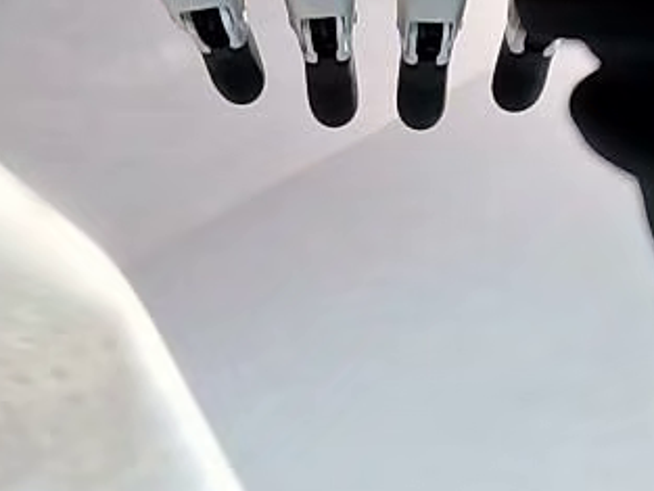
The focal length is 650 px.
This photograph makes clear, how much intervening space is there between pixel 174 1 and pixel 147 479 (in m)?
0.128

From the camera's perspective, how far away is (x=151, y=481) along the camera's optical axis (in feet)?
0.630

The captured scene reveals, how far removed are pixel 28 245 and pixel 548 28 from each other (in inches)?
6.47

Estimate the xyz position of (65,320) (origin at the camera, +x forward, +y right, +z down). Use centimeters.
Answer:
(18.7, -7.0, 2.0)

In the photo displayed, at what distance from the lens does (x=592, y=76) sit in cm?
5.9

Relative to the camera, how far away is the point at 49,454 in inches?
7.64

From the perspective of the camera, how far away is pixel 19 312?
185 mm

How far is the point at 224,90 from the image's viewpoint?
191 millimetres

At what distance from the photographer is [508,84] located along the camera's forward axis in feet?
0.590

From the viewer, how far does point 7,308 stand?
18.4cm

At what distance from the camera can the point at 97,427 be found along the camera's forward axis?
0.626ft

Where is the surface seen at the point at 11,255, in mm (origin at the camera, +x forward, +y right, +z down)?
(177, -79, 2)

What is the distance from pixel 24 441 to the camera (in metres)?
0.196

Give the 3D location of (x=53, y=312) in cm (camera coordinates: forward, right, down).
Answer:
(18.6, -7.2, 1.8)
